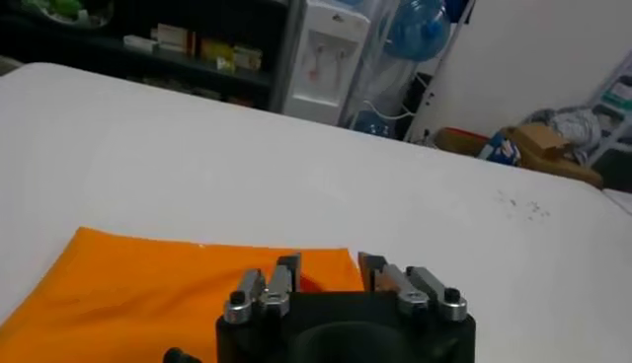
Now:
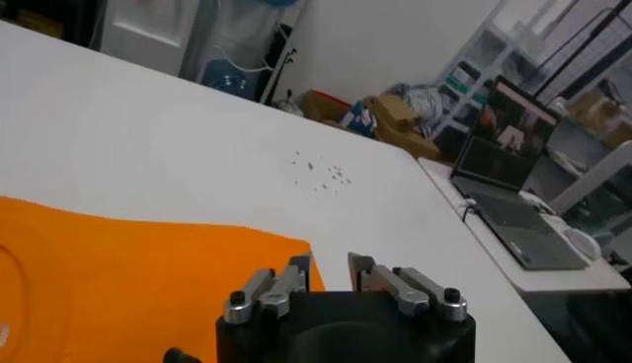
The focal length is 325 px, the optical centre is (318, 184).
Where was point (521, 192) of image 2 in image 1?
out of view
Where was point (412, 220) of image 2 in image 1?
[618, 248]
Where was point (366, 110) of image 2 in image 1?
[507, 142]
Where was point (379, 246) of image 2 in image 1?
[596, 269]
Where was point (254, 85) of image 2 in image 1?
[393, 129]
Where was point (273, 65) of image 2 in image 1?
[414, 111]
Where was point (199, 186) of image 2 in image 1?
[452, 220]
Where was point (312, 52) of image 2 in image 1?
[446, 93]
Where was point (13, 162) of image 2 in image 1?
[362, 207]
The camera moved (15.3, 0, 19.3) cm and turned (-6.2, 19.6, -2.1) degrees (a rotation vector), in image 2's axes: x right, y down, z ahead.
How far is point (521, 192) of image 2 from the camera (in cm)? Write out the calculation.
Same point in image 1: out of view, so can't triangulate
Estimated depth ≈ 105.8 cm
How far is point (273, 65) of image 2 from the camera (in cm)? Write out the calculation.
Same point in image 1: (414, 111)
Lens distortion: small
With the camera's turn undone = (414, 111) rotated by (6.2, -19.6, 2.1) degrees = (304, 78)
Disparity in x = 304 − 273 = 31 px
Pixels from centre = 304 − 318 = -14 px
Depth = (focal length × move right − pixels from centre × move ahead) / disparity = (325 × 15.3 − (-14) × 19.3) / 31 = (4972.5 − (-270.2)) / 31 = 5242.7 / 31 = 169.1 cm
